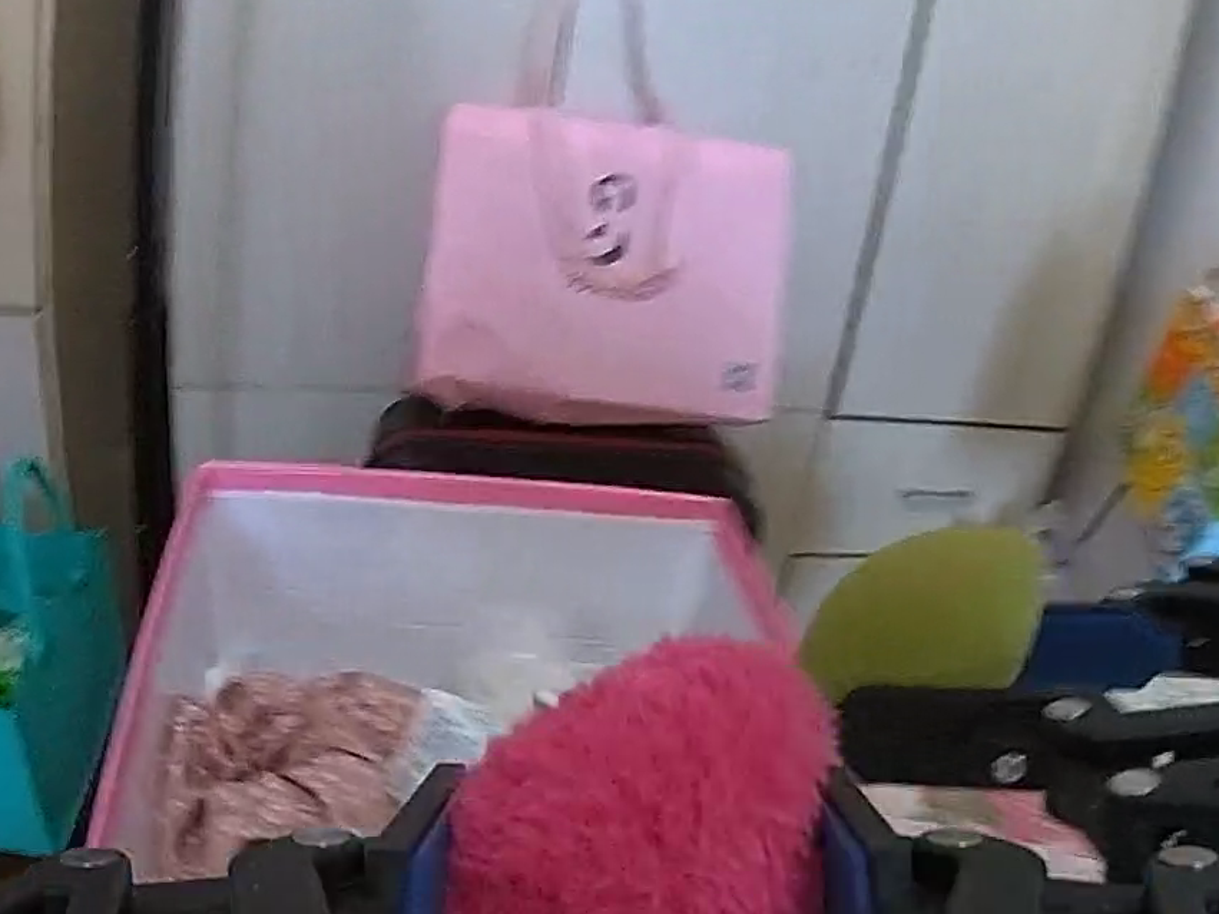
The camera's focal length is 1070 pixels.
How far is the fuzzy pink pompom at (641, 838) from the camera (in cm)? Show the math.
Physical span ~ 4.4 cm
Endpoints: (453, 832), (816, 844)
Span in pixels = sqrt((816 - 453)**2 + (844 - 832)**2) = 363 px
Distance from the camera = focal length * physical span / span in pixels = 1070 * 4.4 / 363 = 13.0 cm
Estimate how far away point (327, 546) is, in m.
0.40
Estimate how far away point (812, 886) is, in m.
0.12
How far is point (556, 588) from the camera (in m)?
0.42
